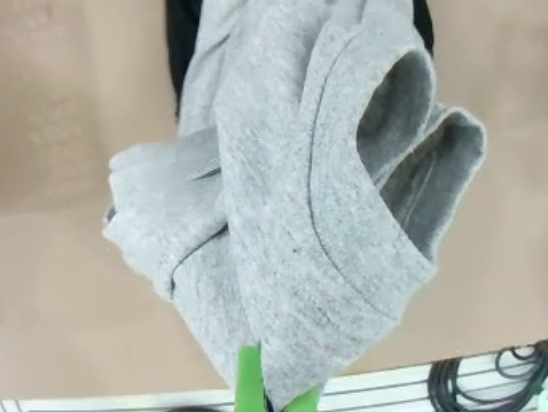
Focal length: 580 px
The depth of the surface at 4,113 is 20.1 inches.
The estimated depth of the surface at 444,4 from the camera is 18.5 inches.
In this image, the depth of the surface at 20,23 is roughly 19.0 inches.
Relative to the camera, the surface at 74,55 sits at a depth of 19.4 inches.
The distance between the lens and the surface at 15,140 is 20.4 inches.
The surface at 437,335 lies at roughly 22.5 inches from the camera.
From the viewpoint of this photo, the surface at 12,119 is 20.2 inches away.
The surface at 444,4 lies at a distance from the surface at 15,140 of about 16.4 inches.
